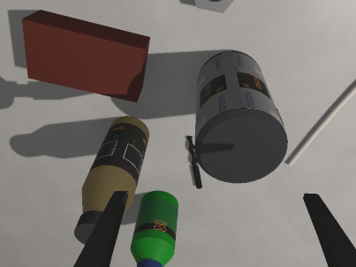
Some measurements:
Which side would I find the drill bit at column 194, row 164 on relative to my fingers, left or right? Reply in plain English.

To reach the drill bit at column 194, row 164, the hand has to go left.

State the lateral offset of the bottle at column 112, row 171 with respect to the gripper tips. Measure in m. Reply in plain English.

The off-center distance of the bottle at column 112, row 171 from the gripper centerline is 0.084 m to the left.

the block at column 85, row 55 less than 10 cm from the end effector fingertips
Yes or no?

No

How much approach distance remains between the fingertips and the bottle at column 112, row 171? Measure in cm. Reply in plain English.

The fingertips would come level with the bottle at column 112, row 171 after a forward move of 8.0 cm.

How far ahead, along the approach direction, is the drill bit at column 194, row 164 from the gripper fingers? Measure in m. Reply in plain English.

Along the gripper's pointing direction, the drill bit at column 194, row 164 lies ahead of the fingertips by 0.168 m.

